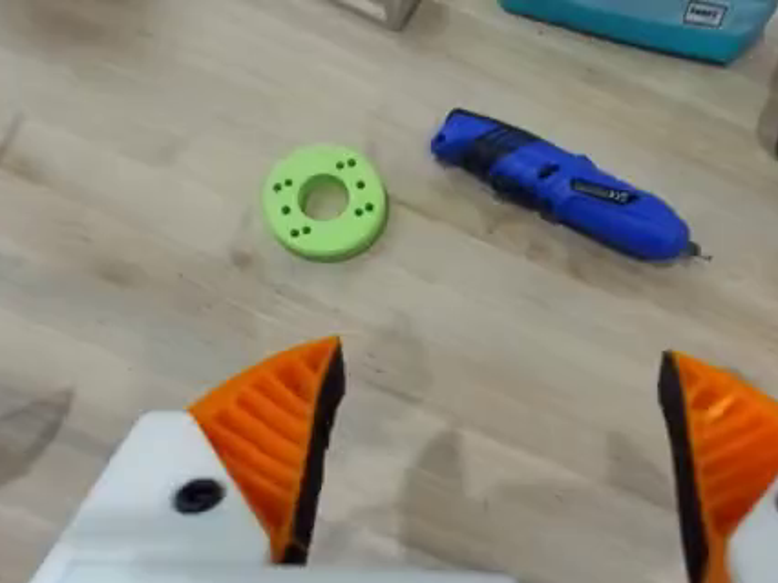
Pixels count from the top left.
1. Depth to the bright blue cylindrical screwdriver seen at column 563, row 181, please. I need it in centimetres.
Approx. 49.0 cm
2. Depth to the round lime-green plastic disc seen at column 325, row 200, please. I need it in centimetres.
Approx. 50.8 cm
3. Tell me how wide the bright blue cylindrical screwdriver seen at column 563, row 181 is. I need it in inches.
Approx. 2.0 in
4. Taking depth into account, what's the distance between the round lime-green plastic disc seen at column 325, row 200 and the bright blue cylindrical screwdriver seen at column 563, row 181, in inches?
Approx. 7.1 in
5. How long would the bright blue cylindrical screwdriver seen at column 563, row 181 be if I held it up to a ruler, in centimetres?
Approx. 22.1 cm
